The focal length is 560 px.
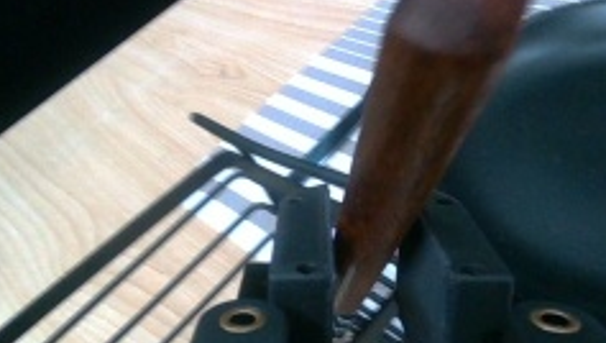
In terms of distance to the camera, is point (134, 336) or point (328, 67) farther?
point (328, 67)

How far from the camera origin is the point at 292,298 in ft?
0.241

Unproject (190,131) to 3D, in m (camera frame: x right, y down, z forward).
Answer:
(-0.079, -0.028, 0.397)

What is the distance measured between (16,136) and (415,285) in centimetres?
45.8

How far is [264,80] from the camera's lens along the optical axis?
0.414m

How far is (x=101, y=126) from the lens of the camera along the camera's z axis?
0.438 metres

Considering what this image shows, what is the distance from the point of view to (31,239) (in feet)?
1.208

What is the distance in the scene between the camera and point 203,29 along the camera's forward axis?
0.496 meters

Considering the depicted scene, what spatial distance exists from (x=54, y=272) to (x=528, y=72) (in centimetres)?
30.3

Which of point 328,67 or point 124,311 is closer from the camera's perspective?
point 124,311

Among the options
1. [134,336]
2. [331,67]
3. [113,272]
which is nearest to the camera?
[134,336]

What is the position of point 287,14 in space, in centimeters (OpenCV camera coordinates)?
(-1.2, -13.0, 47.0)

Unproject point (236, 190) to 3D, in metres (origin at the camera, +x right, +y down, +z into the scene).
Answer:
(-0.040, 0.012, 0.340)

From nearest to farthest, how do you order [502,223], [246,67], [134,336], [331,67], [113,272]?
[502,223] < [134,336] < [113,272] < [331,67] < [246,67]

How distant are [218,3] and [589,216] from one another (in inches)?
15.11

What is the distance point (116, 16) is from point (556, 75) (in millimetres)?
984

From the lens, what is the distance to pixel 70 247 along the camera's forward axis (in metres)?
0.351

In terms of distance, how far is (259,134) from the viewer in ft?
1.221

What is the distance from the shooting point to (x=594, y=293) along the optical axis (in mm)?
216

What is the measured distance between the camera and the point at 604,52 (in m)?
0.306

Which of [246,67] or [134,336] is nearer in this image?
[134,336]

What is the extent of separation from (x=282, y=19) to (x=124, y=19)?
2.509ft

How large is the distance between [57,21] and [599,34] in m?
0.974
